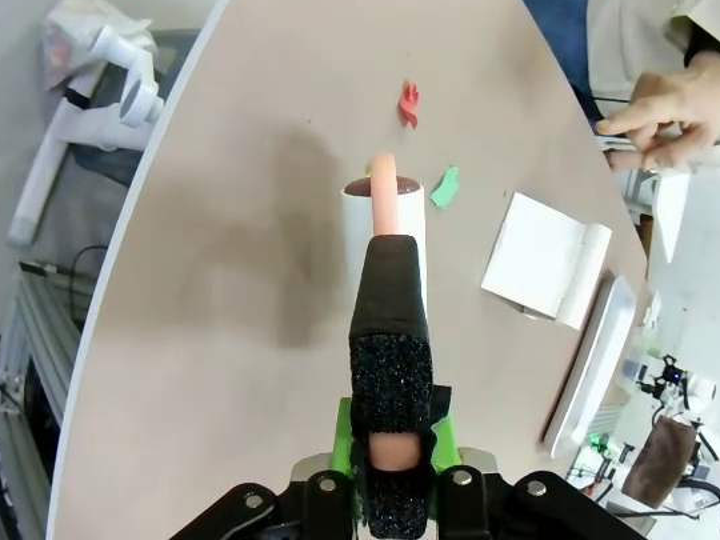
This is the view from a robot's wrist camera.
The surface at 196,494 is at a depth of 28.1 cm.
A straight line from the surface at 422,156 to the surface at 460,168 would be 5.3 cm long.
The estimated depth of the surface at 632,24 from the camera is 58.0 cm.
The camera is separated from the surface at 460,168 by 38.5 cm.
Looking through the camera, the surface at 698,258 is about 314.6 cm away.
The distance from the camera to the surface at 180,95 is 21.1 cm.
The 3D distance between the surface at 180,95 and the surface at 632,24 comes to 68.1 cm.
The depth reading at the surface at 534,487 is 9.5 cm.
